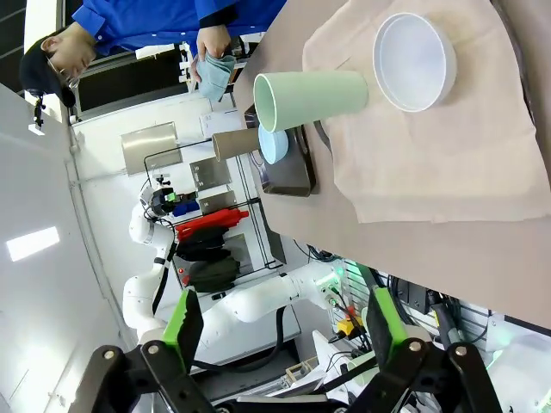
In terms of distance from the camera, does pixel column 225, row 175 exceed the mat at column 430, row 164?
Yes
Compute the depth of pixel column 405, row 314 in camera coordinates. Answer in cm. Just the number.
75
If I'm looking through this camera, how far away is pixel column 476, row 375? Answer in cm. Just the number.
8
